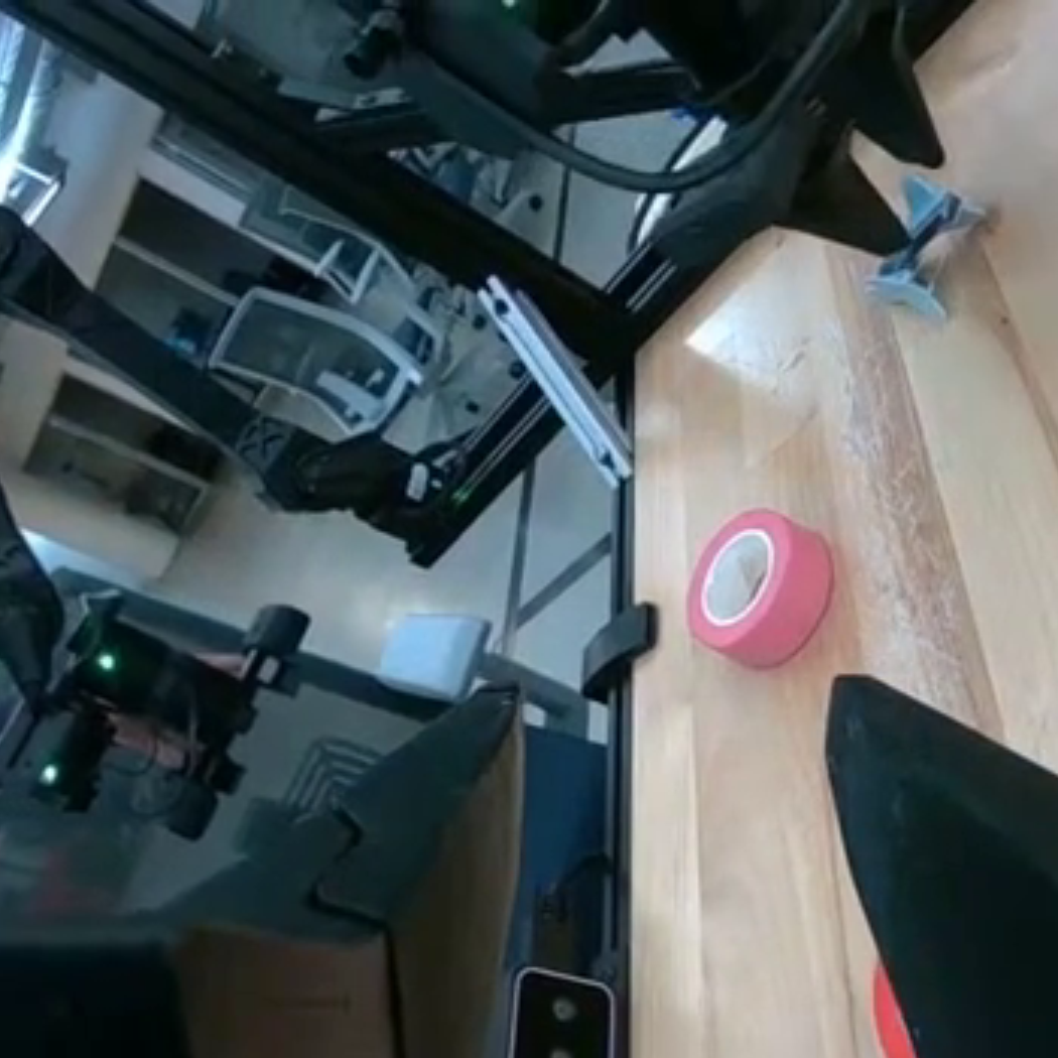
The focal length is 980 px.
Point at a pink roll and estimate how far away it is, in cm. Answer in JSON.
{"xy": [760, 587], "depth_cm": 38.9}
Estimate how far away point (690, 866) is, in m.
0.389
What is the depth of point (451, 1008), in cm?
7.2
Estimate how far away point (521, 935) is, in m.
0.399
